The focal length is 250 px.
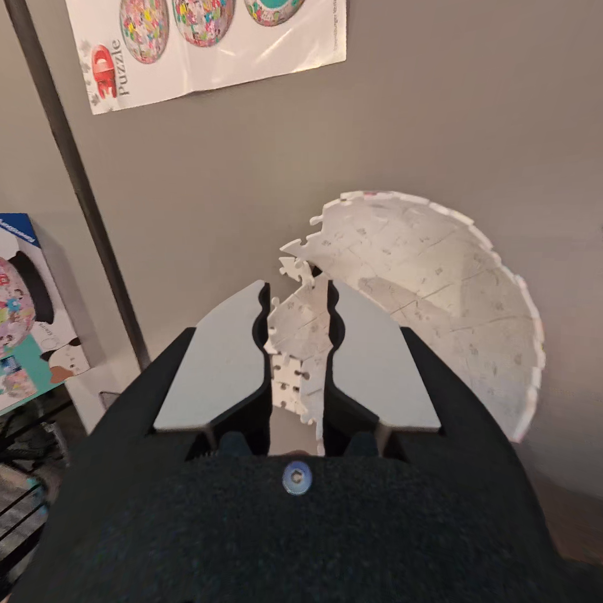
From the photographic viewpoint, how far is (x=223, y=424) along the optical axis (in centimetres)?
6.3

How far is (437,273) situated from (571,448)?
0.168 metres

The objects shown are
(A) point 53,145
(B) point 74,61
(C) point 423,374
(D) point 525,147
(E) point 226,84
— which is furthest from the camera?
(A) point 53,145

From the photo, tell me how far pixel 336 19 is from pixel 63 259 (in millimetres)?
331

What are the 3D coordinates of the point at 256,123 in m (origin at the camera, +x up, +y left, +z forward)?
(0.122, 0.031, 0.174)

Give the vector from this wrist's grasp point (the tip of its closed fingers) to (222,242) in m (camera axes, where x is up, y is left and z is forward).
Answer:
(0.039, 0.064, 0.067)

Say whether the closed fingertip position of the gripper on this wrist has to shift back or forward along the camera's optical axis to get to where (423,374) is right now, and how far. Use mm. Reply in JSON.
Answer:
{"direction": "back", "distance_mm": 69}

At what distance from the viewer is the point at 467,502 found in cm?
4.6

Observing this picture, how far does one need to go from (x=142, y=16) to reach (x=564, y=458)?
0.424 metres

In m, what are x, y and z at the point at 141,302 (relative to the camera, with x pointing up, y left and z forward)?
(-0.001, 0.165, 0.261)

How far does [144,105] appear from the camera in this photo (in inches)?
7.65

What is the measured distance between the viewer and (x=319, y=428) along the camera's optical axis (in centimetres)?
17.4

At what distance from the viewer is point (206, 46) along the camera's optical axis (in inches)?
6.57

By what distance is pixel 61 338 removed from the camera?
11.70 inches

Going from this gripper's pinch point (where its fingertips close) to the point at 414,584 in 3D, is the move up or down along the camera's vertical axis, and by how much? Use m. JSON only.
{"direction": "down", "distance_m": 0.051}

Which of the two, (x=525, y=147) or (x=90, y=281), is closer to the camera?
(x=525, y=147)

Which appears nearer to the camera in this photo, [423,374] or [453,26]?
[423,374]

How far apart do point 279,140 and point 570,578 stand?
39.6 cm

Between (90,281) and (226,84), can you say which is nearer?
(226,84)

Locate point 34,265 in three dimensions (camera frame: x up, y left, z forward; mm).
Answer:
(39, 293, 278)

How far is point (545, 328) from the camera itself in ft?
0.515

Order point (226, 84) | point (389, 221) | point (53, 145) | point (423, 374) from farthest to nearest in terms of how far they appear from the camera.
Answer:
point (53, 145) → point (226, 84) → point (389, 221) → point (423, 374)

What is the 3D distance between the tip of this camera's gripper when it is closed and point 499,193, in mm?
125

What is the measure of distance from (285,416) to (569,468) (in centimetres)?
21.5

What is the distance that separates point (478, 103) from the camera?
13.5 centimetres

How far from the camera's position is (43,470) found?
218.7cm

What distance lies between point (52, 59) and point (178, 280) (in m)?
0.202
